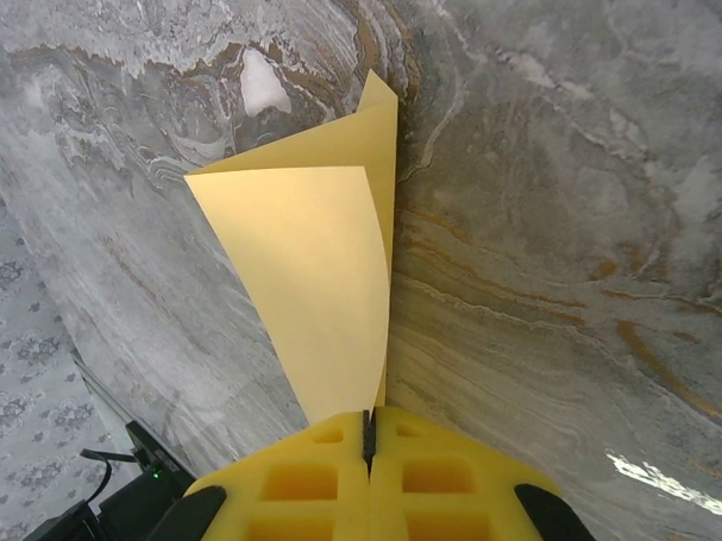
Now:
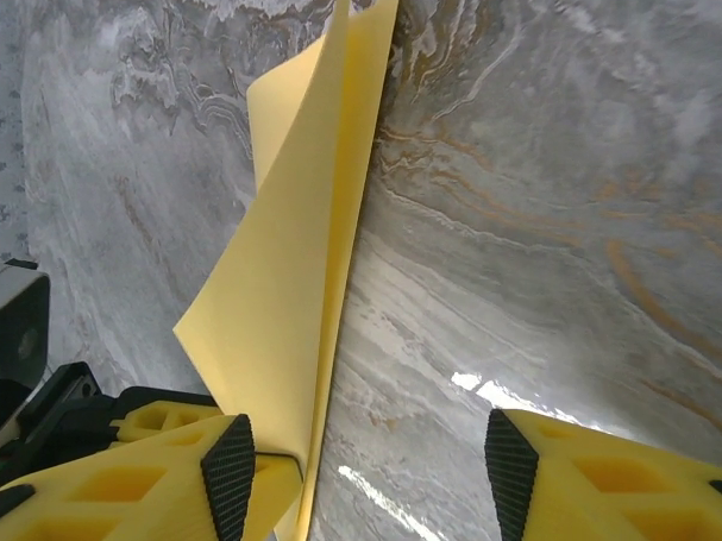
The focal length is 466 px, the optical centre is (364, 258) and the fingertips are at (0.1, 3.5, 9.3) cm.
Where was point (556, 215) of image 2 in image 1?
[554, 293]
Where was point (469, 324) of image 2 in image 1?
[487, 392]
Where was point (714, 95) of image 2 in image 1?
[720, 163]
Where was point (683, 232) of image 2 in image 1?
[708, 317]
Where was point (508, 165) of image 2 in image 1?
[487, 238]
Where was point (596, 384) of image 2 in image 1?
[639, 459]
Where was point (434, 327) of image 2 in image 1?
[453, 393]
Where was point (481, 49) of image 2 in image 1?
[421, 107]
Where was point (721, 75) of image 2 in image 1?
out of view
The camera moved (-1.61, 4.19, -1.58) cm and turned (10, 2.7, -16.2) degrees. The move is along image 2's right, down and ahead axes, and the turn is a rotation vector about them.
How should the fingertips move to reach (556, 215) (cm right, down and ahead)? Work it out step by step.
Match in image 1: (554, 293)
Lens distortion: small
Without the rotation = (554, 293) rotated by (-10, -2.7, 16.2) degrees = (507, 425)
Shift in y = 425 - 215 = 210 px
Pixels from centre = 425 - 258 = 167 px
Depth = (focal length × move down - pixels from centre × move ahead) / shift = (466 × 4.19 - 167 × (-1.58)) / 210 = (1952.54 - (-263.86)) / 210 = 2216.4 / 210 = 10.6 cm
Right of the camera = (x - centre x) × depth / focal length = (556 - 364) × 10.6 / 466 = 4.4 cm
Down from the camera = (y - centre y) × depth / focal length = (215 - 258) × 10.6 / 466 = -1.0 cm
From the fingertips = (right, down, depth) - fingertips = (4.4, -1.0, 10.6) - (0.1, 3.5, 9.3) = (4.3, -4.5, 1.3) cm
If I closed now, would that point be between the fingertips? no
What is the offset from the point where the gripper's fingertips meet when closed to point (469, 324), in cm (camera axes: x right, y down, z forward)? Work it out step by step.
Match in image 1: (487, 392)
Lens distortion: small
Without the rotation = (487, 392) rotated by (-10, -2.7, 16.2) degrees = (416, 512)
Shift in y = 512 - 324 = 188 px
Pixels from centre = 512 - 258 = 254 px
Depth = (focal length × move down - pixels from centre × move ahead) / shift = (466 × 4.19 - 254 × (-1.58)) / 188 = (1952.54 - (-401.32)) / 188 = 2353.86 / 188 = 12.5 cm
Right of the camera = (x - centre x) × depth / focal length = (469 - 364) × 12.5 / 466 = 2.8 cm
Down from the camera = (y - centre y) × depth / focal length = (324 - 258) × 12.5 / 466 = 1.8 cm
From the fingertips = (right, down, depth) - fingertips = (2.8, 1.8, 12.5) - (0.1, 3.5, 9.3) = (2.7, -1.7, 3.2) cm
If I closed now, would that point be between the fingertips? no
